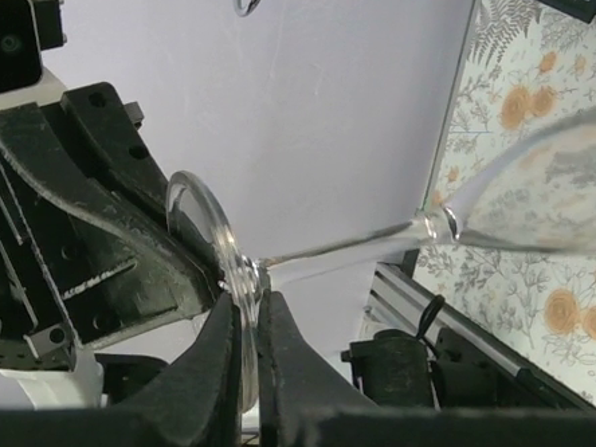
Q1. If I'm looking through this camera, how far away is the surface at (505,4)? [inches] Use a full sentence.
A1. Relative to the camera, the surface at (505,4) sits at a depth of 25.9 in.

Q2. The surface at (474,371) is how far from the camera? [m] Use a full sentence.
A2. The depth of the surface at (474,371) is 0.567 m.

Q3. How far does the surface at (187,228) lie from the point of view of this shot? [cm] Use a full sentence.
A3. Along the camera's viewing axis, the surface at (187,228) is 18.3 cm out.

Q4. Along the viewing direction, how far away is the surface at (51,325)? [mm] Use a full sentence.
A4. The camera is separated from the surface at (51,325) by 225 mm.

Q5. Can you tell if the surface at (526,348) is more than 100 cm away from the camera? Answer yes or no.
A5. No.

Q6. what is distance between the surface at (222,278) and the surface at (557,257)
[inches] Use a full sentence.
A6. The distance separating the surface at (222,278) and the surface at (557,257) is roughly 17.1 in.

